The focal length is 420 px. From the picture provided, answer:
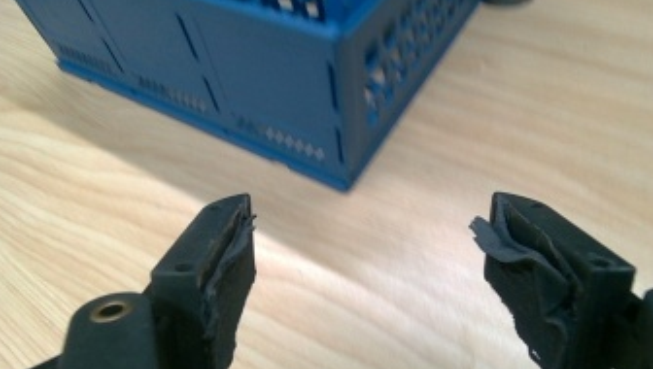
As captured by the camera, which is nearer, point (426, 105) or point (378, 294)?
point (378, 294)

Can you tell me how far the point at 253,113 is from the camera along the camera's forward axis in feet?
0.733

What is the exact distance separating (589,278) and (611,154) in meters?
0.195

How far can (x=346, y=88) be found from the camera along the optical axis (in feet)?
0.579

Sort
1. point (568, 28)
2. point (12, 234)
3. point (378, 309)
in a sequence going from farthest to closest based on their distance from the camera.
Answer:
1. point (568, 28)
2. point (12, 234)
3. point (378, 309)

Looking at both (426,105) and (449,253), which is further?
(426,105)

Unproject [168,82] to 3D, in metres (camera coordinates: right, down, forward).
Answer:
(-0.092, -0.059, 0.248)

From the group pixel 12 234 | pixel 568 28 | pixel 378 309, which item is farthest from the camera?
pixel 568 28

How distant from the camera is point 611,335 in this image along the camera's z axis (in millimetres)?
68

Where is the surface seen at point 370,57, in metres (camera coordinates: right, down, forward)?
(0.019, -0.056, 0.186)

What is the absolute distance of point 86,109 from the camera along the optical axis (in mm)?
289

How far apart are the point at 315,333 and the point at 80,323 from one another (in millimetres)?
133

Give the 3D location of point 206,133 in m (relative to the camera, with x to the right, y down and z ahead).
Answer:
(-0.074, -0.032, 0.263)

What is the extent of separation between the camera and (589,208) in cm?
20.5

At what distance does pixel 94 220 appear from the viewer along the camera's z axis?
0.233m

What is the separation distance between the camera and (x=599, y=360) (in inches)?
2.77

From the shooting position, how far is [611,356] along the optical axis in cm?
6.8

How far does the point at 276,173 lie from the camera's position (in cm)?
23.9

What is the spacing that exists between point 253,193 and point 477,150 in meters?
0.126

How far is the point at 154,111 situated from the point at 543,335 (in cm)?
26.6

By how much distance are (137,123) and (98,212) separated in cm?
6.8

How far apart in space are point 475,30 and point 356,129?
0.155 metres

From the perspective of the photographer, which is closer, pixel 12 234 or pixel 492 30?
pixel 12 234
